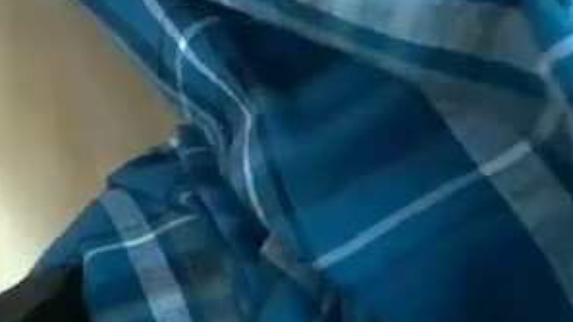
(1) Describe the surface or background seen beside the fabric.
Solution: A plain, smooth tan or beige surface
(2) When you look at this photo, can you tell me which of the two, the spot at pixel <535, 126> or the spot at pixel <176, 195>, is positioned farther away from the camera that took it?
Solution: the spot at pixel <176, 195>
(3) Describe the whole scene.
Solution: A blue plaid fabric item, possibly a shirt, fills most of the view, with white lines and grey bands crossing it. It is creased and bunched toward the lower left and middle. A plain tan or beige area shows on the left, and there is something dark in the bottom-left corner.
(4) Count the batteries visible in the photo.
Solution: There are none.
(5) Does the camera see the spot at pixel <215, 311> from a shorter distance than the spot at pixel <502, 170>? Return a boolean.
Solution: false
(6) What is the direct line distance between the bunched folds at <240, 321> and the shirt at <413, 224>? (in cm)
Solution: Roughly 3 cm in a straight line.
